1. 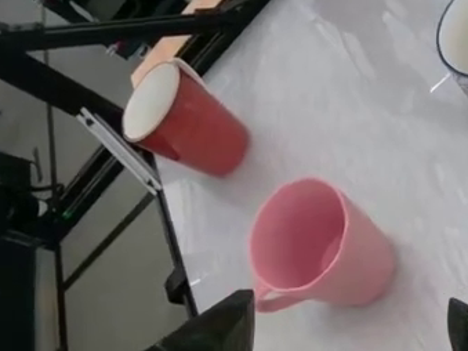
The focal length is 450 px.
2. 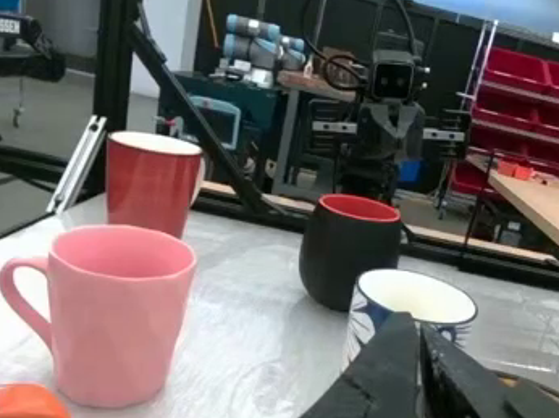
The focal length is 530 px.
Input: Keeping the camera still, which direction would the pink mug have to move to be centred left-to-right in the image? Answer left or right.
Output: right
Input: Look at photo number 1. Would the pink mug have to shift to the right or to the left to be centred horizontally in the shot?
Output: left
